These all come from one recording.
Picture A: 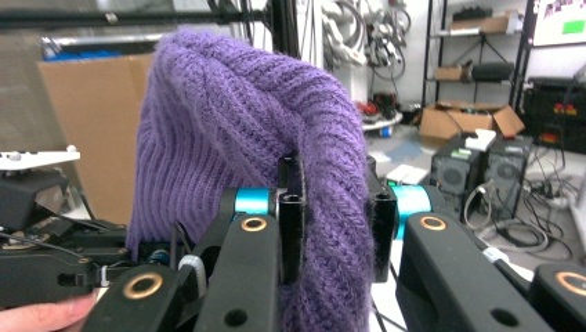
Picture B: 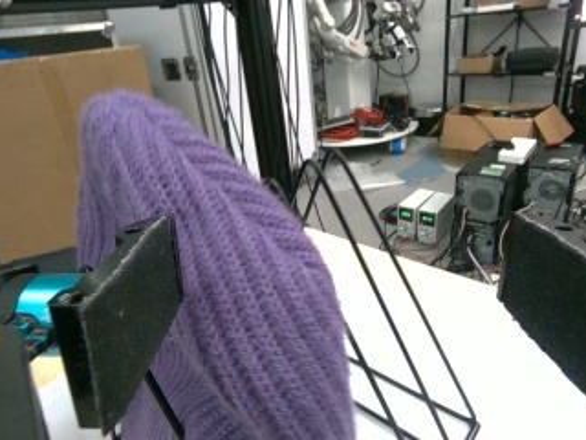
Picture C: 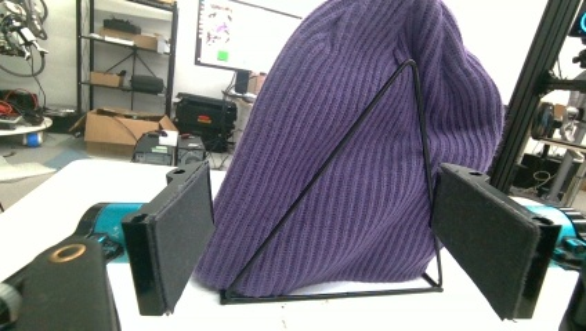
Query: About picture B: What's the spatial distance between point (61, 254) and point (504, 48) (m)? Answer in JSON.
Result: {"answer_m": 3.25}
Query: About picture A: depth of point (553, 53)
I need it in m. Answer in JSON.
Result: {"answer_m": 2.29}
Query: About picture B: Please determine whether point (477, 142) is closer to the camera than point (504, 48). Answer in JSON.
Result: {"answer": true}
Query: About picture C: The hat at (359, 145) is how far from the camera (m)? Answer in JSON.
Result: {"answer_m": 0.22}
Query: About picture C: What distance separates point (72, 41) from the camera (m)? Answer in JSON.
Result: {"answer_m": 2.64}
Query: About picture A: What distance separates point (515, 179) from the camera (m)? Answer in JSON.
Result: {"answer_m": 1.37}
